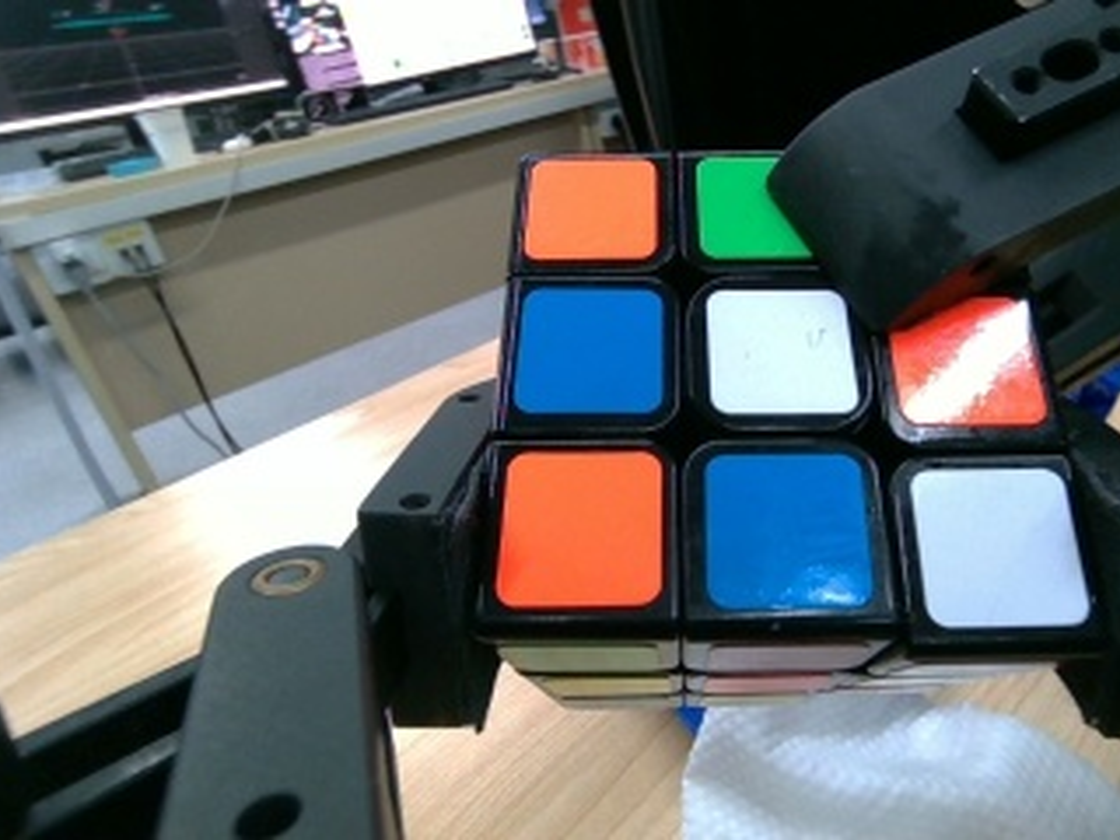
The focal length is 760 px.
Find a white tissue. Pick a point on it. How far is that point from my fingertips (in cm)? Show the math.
Where the fingertips would meet: pixel (741, 433), depth ≈ 11.2 cm
White tissue: pixel (838, 764), depth ≈ 18.9 cm
Ahead = object depth - fingertip depth = 18.9 - 11.2 = 7.7 cm
Right of the fingertips ≈ 3.1 cm
Down from the fingertips ≈ 8.4 cm
Distance = sqrt(ahead^2 + right^2 + down^2) = sqrt(7.7^2 + 3.1^2 + 8.4^2) = 11.8 cm
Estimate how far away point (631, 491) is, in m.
0.081
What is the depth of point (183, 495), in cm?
41.6
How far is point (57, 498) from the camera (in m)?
1.920
